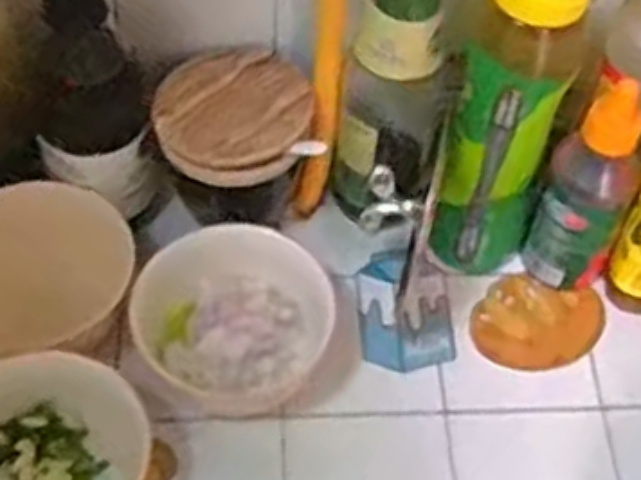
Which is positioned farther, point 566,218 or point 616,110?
point 566,218

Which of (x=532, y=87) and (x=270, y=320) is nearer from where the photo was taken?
(x=532, y=87)

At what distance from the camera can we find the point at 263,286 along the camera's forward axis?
67.0 cm

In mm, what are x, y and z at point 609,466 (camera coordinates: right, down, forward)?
(171, 134, 638)

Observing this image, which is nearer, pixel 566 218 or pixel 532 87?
pixel 532 87

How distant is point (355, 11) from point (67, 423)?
288mm

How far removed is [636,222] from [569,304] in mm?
89

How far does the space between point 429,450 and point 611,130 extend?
21.7 centimetres

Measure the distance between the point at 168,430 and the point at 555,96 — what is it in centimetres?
29.3

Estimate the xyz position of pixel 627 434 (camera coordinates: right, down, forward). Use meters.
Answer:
(0.187, 0.118, 0.655)

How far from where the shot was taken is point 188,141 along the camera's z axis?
0.638 m

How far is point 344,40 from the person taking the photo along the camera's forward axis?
2.075ft

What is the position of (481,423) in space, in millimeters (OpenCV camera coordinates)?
(99, 112, 660)

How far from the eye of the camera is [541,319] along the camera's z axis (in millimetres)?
706

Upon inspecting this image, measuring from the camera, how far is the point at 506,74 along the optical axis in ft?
1.949

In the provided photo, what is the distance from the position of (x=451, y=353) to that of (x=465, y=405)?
0.116 feet

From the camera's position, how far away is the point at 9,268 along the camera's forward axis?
67.6 centimetres

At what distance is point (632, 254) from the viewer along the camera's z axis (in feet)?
2.173

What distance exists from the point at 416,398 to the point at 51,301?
241 mm

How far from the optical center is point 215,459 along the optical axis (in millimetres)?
632

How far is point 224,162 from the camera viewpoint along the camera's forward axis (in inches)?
25.00
